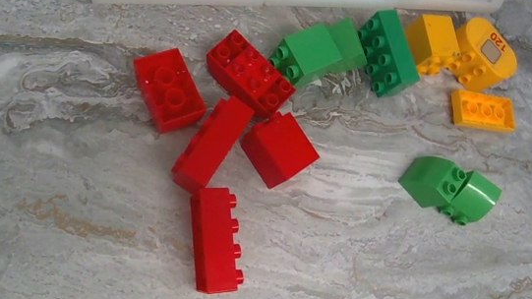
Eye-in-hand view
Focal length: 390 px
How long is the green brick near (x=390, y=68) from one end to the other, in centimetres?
My estimate is 6.5 centimetres.
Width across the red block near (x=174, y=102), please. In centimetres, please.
I'd estimate 3.4 centimetres.
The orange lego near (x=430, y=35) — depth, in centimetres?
About 32.2 centimetres.
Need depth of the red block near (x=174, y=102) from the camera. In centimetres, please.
Depth: 25.8 centimetres.
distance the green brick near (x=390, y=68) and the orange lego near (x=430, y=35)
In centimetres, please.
Close to 5.2 centimetres.
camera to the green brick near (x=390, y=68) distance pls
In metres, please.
Around 0.310 metres.
